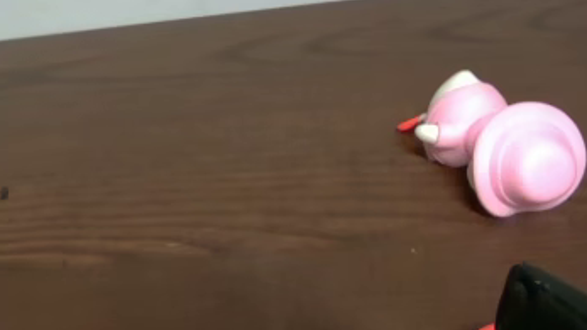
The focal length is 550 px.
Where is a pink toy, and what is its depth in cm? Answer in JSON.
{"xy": [520, 146], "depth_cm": 29.3}
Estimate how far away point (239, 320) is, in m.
0.284
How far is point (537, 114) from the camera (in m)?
0.300
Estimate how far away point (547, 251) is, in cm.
29.4
